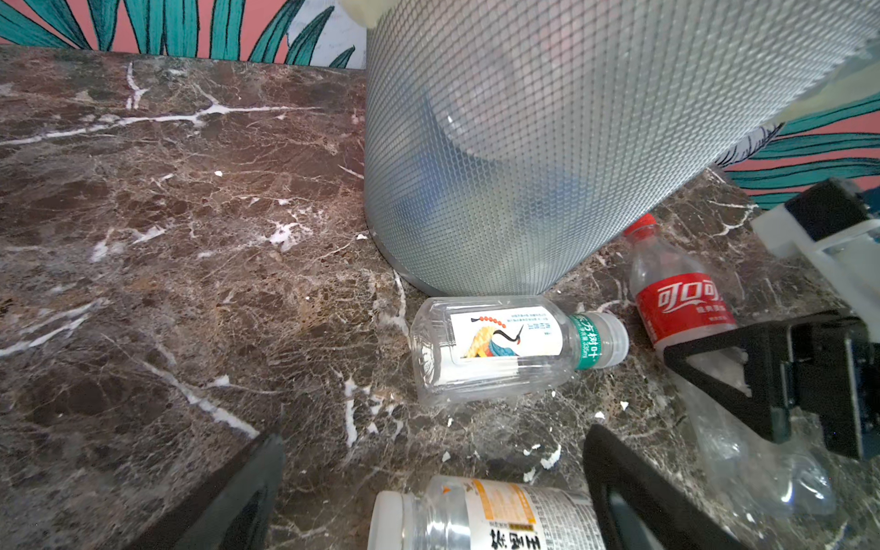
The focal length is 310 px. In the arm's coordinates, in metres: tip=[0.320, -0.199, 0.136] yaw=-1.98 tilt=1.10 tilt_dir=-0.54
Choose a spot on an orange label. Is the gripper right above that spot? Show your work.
Orange label: at (491, 514)
Where the gripper would land: (377, 473)
Error right in the picture ~ 0.051 m
Error up in the picture ~ -0.018 m
Picture right, in the arm's axes = (cos(yaw), sin(yaw)) = (cos(-1.98), sin(-1.98)) = (-0.398, -0.917)
Picture up, in the arm's axes = (-sin(yaw), cos(yaw)) = (0.917, -0.398)
Move = error right * picture right + error up * picture up = 0.051 * (-0.398, -0.917) + (-0.018) * (0.917, -0.398) = (-0.037, -0.040) m
Target = tip + move = (0.320, -0.199) + (-0.037, -0.040) = (0.283, -0.239) m
Length of the move = sqrt((-0.037)**2 + (-0.040)**2) = 0.054 m
Lined up (within 0.02 m)? 0.054 >= 0.02, so no
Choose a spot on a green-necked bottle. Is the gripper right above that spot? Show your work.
Green-necked bottle: at (509, 347)
Where the gripper would land: (377, 473)
Error right in the picture ~ 0.068 m
Error up in the picture ~ 0.059 m
Picture right, in the arm's axes = (cos(yaw), sin(yaw)) = (cos(-1.98), sin(-1.98)) = (-0.398, -0.917)
Picture up, in the arm's axes = (-sin(yaw), cos(yaw)) = (0.917, -0.398)
Move = error right * picture right + error up * picture up = 0.068 * (-0.398, -0.917) + 0.059 * (0.917, -0.398) = (0.027, -0.086) m
Target = tip + move = (0.320, -0.199) + (0.027, -0.086) = (0.347, -0.285) m
Length of the move = sqrt(0.027**2 + (-0.086)**2) = 0.090 m
Lined up (within 0.02 m)? 0.090 >= 0.02, so no
